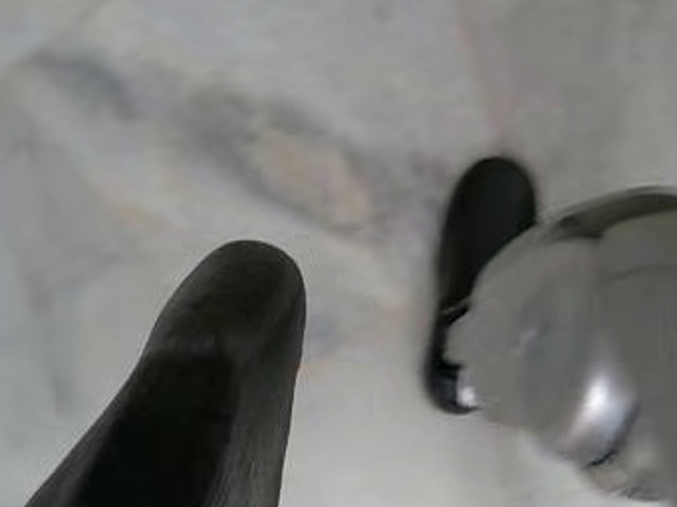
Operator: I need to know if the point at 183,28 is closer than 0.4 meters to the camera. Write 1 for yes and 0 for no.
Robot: 0
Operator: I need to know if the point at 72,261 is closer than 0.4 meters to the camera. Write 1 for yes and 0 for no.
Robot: 0
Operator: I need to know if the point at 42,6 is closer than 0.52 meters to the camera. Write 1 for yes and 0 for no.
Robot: 0
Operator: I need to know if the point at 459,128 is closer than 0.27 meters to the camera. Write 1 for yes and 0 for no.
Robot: 0
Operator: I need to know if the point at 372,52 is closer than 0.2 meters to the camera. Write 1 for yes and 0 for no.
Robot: 0
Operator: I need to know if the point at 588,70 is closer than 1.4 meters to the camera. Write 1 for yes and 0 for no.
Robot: 1
